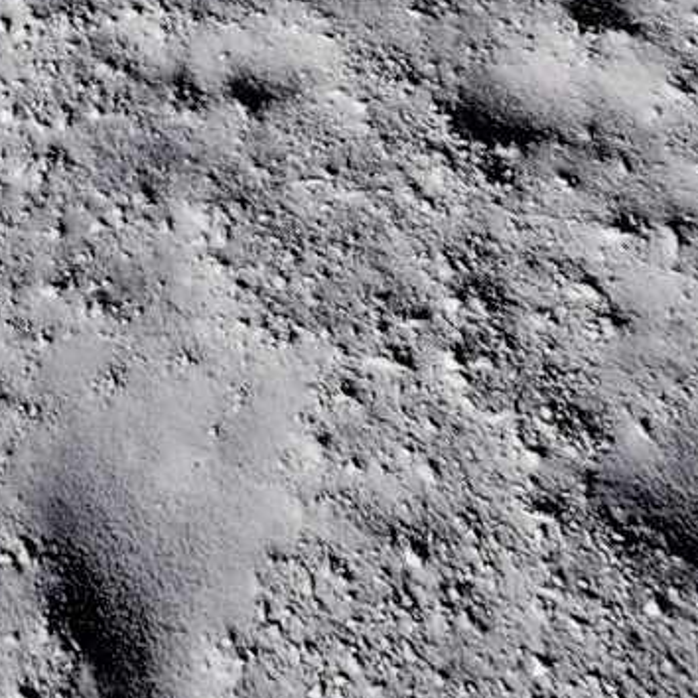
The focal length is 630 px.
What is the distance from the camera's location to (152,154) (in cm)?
357

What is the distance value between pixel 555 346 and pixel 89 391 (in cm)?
225

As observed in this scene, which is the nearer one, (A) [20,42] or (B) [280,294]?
(B) [280,294]

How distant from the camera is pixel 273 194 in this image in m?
3.41

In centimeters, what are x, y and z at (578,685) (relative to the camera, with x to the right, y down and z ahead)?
(89, 131, 245)

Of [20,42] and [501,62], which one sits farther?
[20,42]

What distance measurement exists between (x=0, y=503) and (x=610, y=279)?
306cm

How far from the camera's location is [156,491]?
2.88 m

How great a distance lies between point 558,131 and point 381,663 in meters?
2.77

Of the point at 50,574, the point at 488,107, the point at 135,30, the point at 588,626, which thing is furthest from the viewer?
the point at 135,30

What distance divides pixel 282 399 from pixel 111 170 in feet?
5.60

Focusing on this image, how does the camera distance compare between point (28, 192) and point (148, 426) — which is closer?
point (148, 426)

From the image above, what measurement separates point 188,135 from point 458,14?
68.6 inches

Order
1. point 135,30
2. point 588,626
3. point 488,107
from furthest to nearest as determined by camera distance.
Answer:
point 135,30 → point 488,107 → point 588,626

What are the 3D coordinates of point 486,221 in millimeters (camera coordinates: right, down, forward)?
(704, -655, 3242)

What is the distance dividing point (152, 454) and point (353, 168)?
1.81 metres

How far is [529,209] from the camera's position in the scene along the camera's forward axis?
10.6ft

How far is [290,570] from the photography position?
2705 millimetres

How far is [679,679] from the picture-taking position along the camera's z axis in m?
2.42

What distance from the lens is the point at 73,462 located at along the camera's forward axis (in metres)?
2.96

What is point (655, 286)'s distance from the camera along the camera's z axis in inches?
118

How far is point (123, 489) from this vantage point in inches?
114

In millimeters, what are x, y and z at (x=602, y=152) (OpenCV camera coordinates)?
(1330, -1031, 3312)
